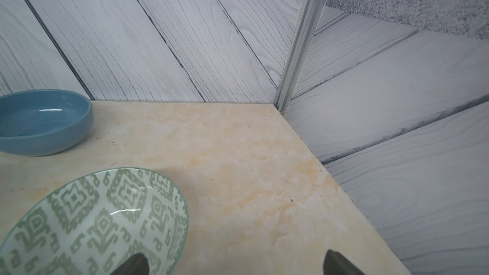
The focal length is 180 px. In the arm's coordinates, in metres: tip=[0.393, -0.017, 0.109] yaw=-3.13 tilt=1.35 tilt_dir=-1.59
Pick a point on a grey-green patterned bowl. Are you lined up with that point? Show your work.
Grey-green patterned bowl: pixel (117, 213)
Spot straight below the gripper: below the picture
Error right in the picture ≈ -0.107 m
Error up in the picture ≈ 0.060 m
Picture right, in the arm's axes = (cos(yaw), sin(yaw)) = (cos(-3.13), sin(-3.13)) = (-1.000, -0.012)
Picture up, in the arm's axes = (-sin(yaw), cos(yaw)) = (0.012, -1.000)
Move = error right × picture right + error up × picture up = -0.107 × (-1.000, -0.012) + 0.060 × (0.012, -1.000) = (0.108, -0.059) m
New position = tip + move = (0.393, -0.017) + (0.108, -0.059) = (0.501, -0.076) m
Distance to move = √(0.108² + (-0.059)²) = 0.123 m
Lined up (within 0.02 m)? 0.123 ≥ 0.02, so no
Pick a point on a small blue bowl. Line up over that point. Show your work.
Small blue bowl: pixel (33, 122)
Spot straight below the gripper: below the picture
Error right in the picture ≈ -0.290 m
Error up in the picture ≈ 0.188 m
Picture right, in the arm's axes = (cos(yaw), sin(yaw)) = (cos(-3.13), sin(-3.13)) = (-1.000, -0.012)
Picture up, in the arm's axes = (-sin(yaw), cos(yaw)) = (0.012, -1.000)
Move = error right × picture right + error up × picture up = -0.290 × (-1.000, -0.012) + 0.188 × (0.012, -1.000) = (0.292, -0.185) m
New position = tip + move = (0.393, -0.017) + (0.292, -0.185) = (0.685, -0.202) m
Distance to move = √(0.292² + (-0.185)²) = 0.346 m
Lined up to begin with (within 0.02 m)? 0.346 ≥ 0.02, so no
